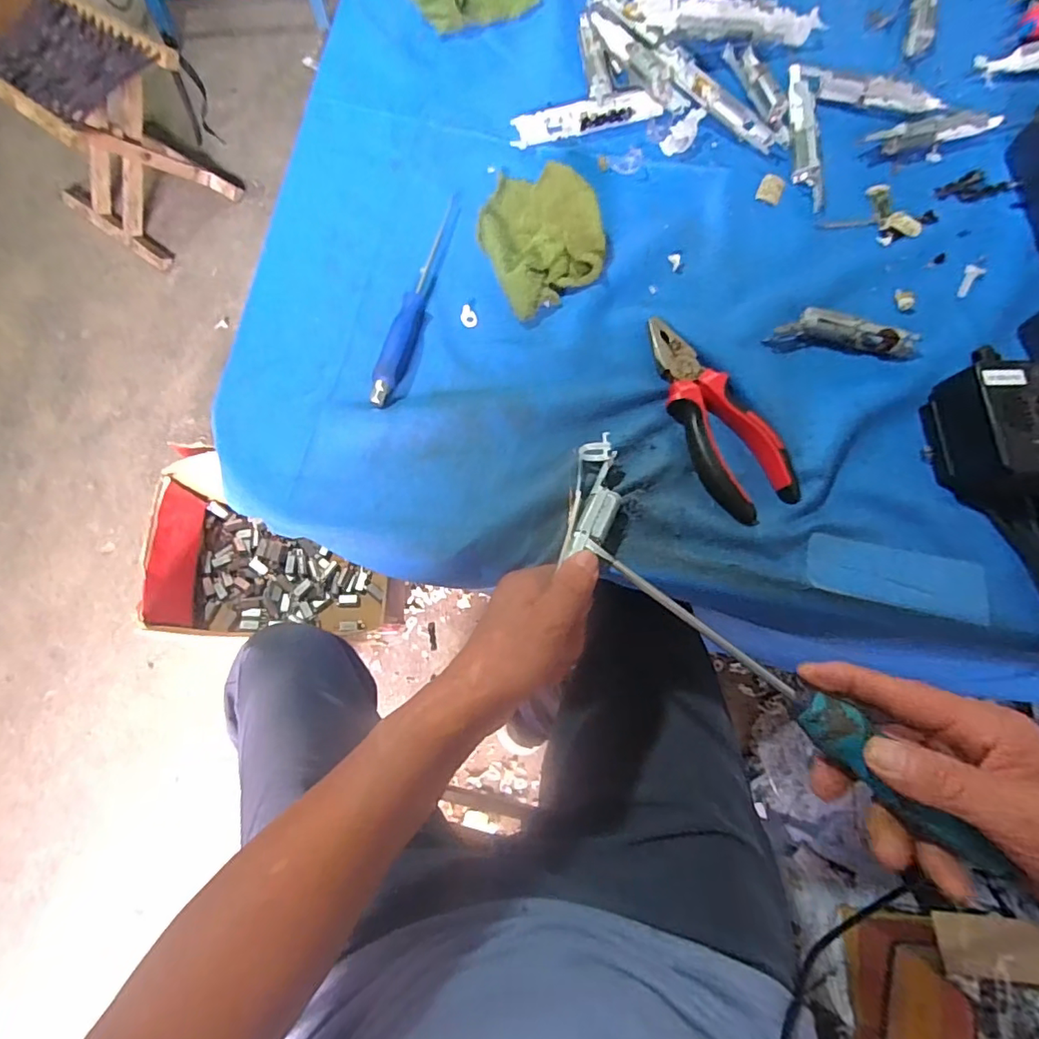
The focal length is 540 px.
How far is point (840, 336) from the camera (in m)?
0.392
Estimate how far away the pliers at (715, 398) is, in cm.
38.4
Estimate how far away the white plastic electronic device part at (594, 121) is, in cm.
46.1
